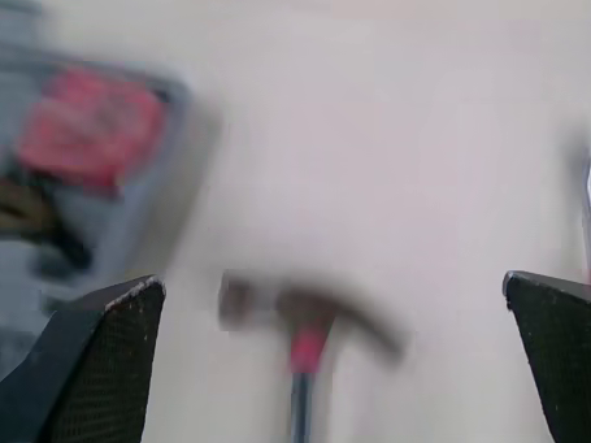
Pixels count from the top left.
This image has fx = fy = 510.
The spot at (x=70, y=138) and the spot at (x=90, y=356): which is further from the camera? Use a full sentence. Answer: Out of the spot at (x=70, y=138) and the spot at (x=90, y=356), the one further from the camera is the spot at (x=70, y=138).
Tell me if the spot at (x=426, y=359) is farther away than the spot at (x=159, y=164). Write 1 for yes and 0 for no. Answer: 0
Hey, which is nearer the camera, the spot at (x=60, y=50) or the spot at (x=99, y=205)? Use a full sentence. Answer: Between the spot at (x=60, y=50) and the spot at (x=99, y=205), the lens is nearest to the spot at (x=99, y=205).
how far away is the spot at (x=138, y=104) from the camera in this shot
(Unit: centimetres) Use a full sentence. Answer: Seen from the camera, the spot at (x=138, y=104) lies at a depth of 22.1 cm.
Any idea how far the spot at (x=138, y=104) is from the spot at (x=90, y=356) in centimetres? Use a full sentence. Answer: The 3D distance between the spot at (x=138, y=104) and the spot at (x=90, y=356) comes to 17.5 cm.
